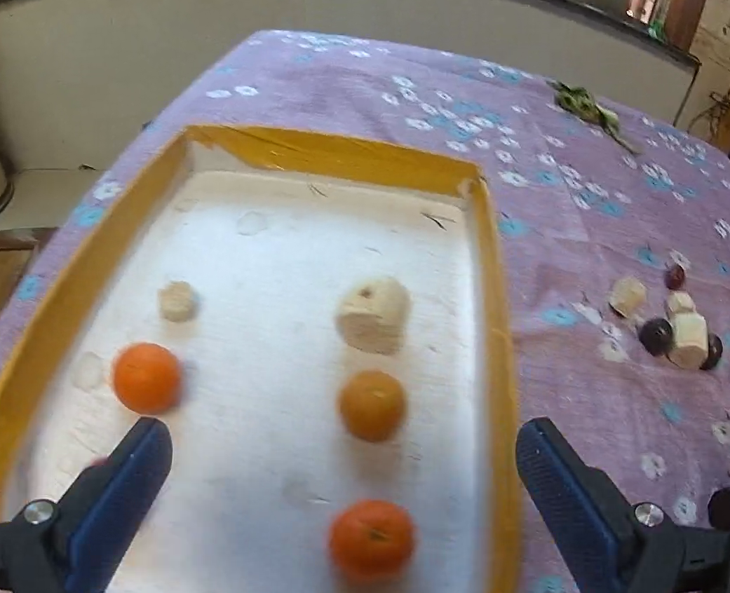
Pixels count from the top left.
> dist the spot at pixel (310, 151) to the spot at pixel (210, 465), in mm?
228
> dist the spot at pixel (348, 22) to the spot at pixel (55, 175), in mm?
1382
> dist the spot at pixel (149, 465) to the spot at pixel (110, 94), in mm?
1615
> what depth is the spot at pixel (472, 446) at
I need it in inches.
7.9
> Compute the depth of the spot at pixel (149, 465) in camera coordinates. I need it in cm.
8.9
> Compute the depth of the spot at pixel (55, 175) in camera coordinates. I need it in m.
1.466
